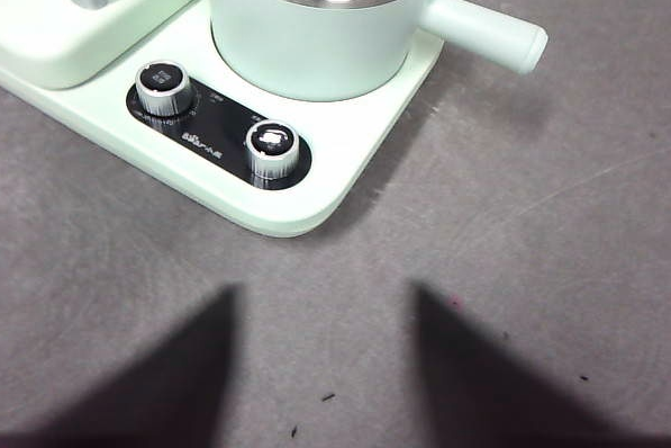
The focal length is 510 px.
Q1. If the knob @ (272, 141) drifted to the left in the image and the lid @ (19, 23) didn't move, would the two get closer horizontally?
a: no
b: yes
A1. b: yes

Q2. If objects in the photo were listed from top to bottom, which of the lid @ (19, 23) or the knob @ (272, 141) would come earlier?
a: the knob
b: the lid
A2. b: the lid

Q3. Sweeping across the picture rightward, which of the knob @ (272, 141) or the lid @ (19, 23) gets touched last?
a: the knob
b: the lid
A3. a: the knob

